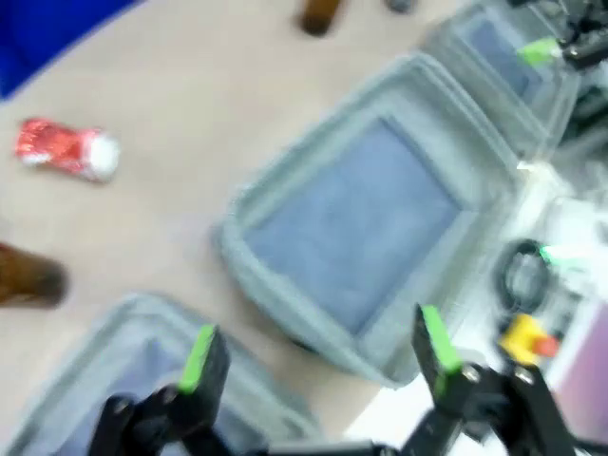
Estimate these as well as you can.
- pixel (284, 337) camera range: 338 mm
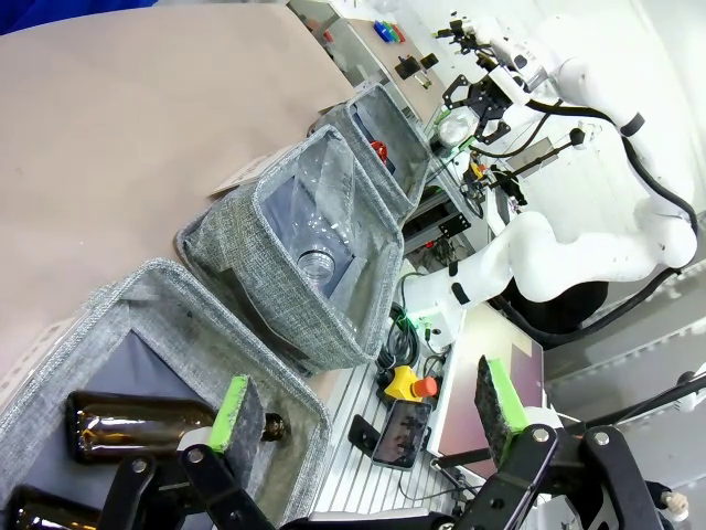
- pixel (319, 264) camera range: 436 mm
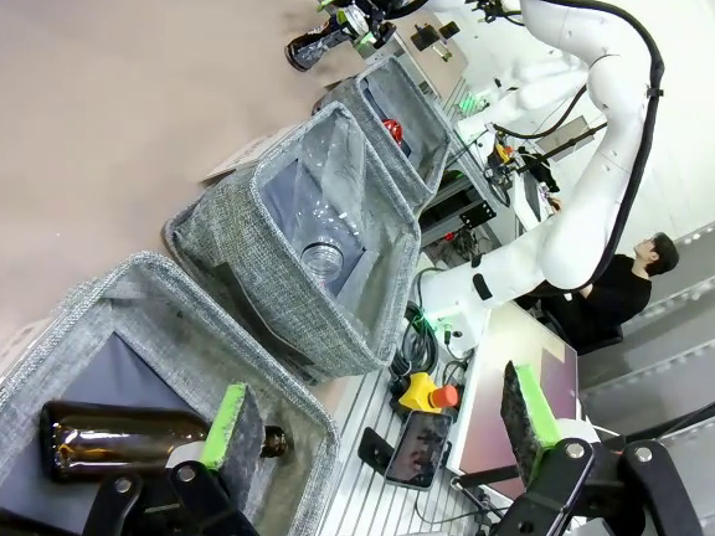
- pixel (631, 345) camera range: 2816 mm
